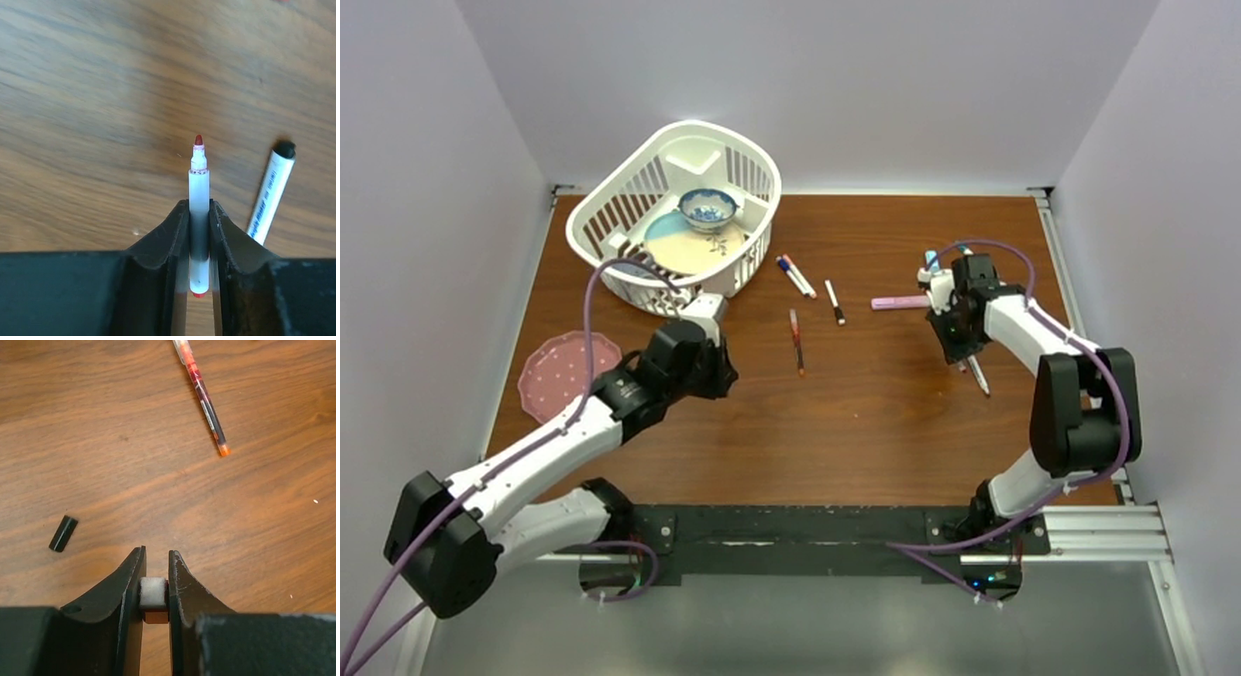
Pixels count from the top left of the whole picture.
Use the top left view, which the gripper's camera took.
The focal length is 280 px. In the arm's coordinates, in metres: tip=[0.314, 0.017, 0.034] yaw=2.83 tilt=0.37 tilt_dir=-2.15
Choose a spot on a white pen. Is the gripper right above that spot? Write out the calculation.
White pen: pixel (198, 183)
Where the gripper would land: (199, 205)
Offset right in the image ≈ -0.002 m
Offset up in the image ≈ 0.026 m
Image right, in the arm's axes = (cos(yaw), sin(yaw)) = (cos(2.83), sin(2.83)) = (-0.952, 0.307)
Image up, in the arm's axes = (-sin(yaw), cos(yaw)) = (-0.307, -0.952)
Move = offset right × image right + offset up × image up = -0.002 × (-0.952, 0.307) + 0.026 × (-0.307, -0.952) = (-0.006, -0.025) m
Target = tip + move = (0.314, 0.017) + (-0.006, -0.025) = (0.308, -0.008) m
Distance to move = √((-0.006)² + (-0.025)²) = 0.026 m
Lined up (within 0.02 m)? 0.026 ≥ 0.02, so no
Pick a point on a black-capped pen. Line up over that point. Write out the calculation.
Black-capped pen: pixel (271, 192)
Where the gripper would land: (199, 205)
Offset right in the image ≈ 0.046 m
Offset up in the image ≈ -0.007 m, after correcting for the viewing angle (in raw pixels, the point is above the landing spot)
Image right, in the arm's axes = (cos(yaw), sin(yaw)) = (cos(2.83), sin(2.83)) = (-0.952, 0.307)
Image up, in the arm's axes = (-sin(yaw), cos(yaw)) = (-0.307, -0.952)
Move = offset right × image right + offset up × image up = 0.046 × (-0.952, 0.307) + (-0.007) × (-0.307, -0.952) = (-0.042, 0.021) m
Target = tip + move = (0.314, 0.017) + (-0.042, 0.021) = (0.272, 0.038) m
Distance to move = √((-0.042)² + 0.021²) = 0.047 m
Lined up already (within 0.02 m)? 0.047 ≥ 0.02, so no
